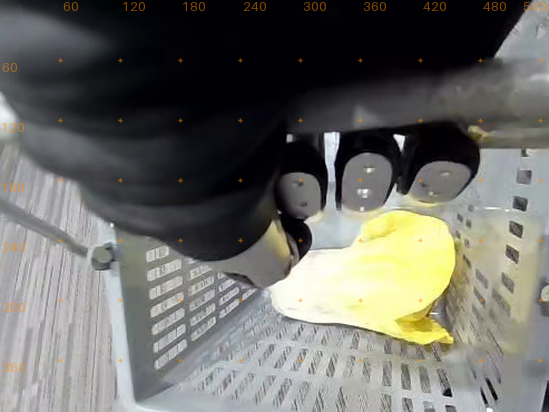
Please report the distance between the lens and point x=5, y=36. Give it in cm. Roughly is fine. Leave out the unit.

5

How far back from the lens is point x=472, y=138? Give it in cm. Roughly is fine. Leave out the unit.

8

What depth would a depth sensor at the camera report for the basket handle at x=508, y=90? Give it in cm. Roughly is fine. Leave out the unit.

6

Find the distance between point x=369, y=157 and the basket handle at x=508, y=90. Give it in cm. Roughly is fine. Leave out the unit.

3

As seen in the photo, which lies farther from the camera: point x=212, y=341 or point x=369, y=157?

point x=212, y=341

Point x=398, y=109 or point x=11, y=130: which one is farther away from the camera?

point x=11, y=130

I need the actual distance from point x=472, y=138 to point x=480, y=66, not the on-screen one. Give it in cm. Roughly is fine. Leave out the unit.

2

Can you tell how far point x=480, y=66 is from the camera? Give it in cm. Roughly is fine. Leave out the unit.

6

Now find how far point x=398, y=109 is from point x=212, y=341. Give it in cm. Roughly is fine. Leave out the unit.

30

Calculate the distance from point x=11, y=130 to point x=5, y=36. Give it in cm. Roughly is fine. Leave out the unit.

6

